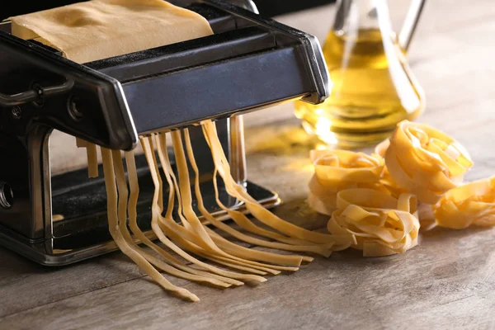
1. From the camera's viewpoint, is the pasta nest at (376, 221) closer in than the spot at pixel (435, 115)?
yes
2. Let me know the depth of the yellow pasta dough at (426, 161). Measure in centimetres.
98.4
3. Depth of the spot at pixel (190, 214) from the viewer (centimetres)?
96.8
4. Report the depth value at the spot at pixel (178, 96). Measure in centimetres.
89.2
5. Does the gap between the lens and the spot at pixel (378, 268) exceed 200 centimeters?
no
